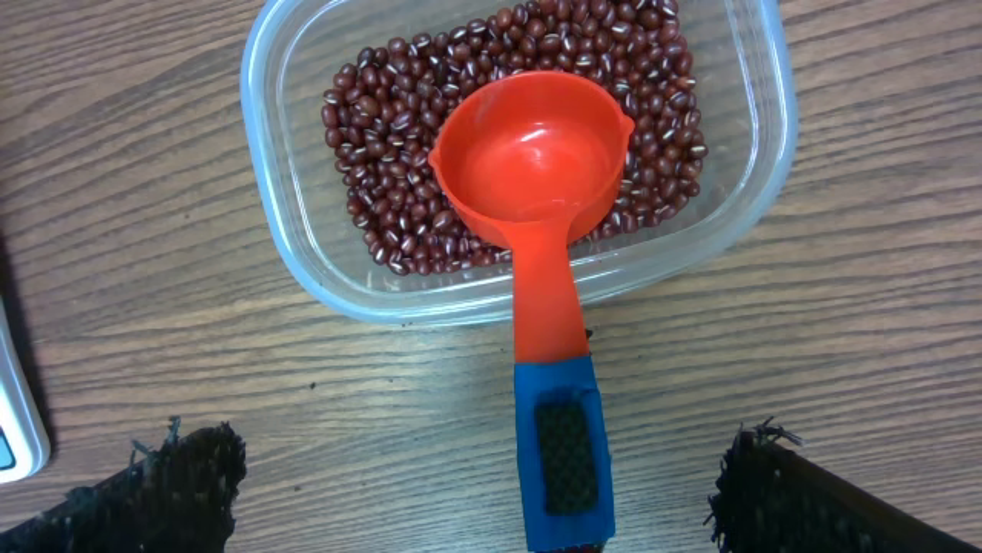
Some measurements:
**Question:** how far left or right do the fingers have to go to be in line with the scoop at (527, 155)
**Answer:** right by 0.6 in

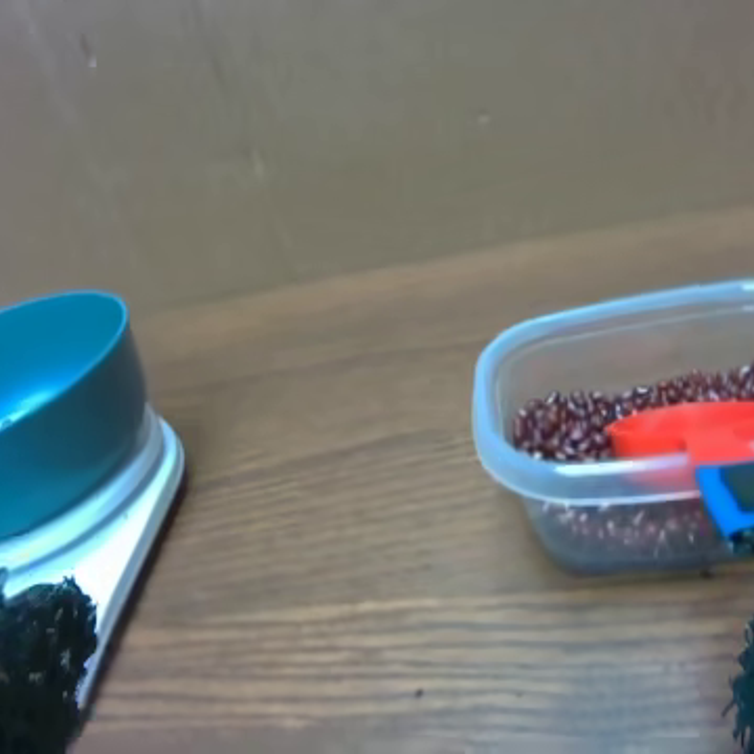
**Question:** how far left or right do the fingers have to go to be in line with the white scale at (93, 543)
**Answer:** left by 6.6 in

